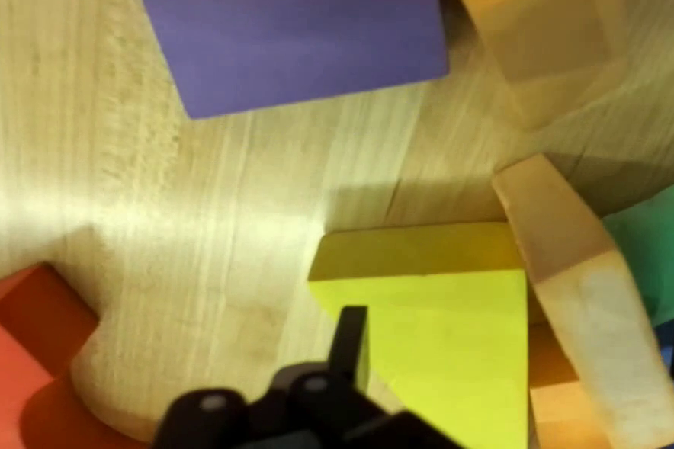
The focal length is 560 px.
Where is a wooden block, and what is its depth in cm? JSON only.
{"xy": [577, 270], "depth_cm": 13.8}
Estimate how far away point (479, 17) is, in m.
0.14
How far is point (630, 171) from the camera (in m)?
0.21
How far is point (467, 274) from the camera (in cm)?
18.6
